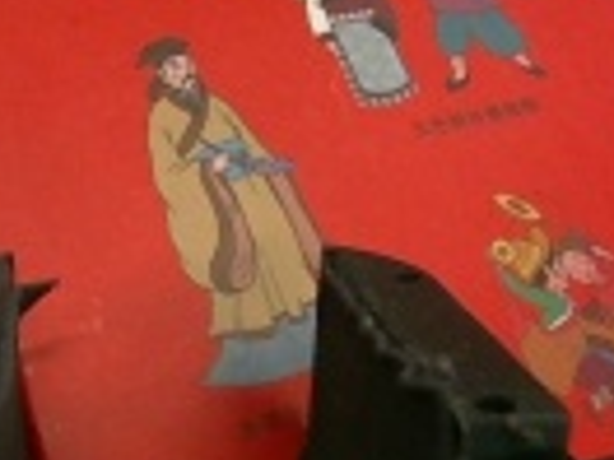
Prompt: Give me the range from the camera to point (127, 457). Round it. Spell it out.
Response: Four inches

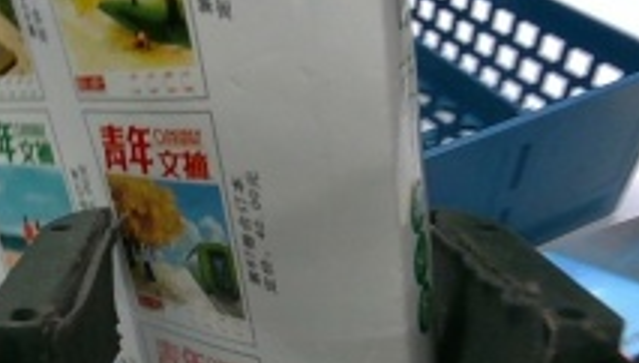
Prompt: Give me the range from the camera to point (19, 58). Round it. Spell it out.
Response: Four inches

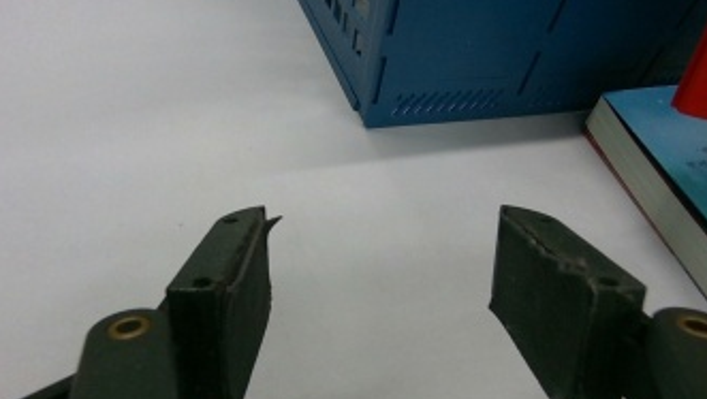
Prompt: Give me the range from the camera to point (5, 148). Round it. Spell it out.
Response: Eight inches

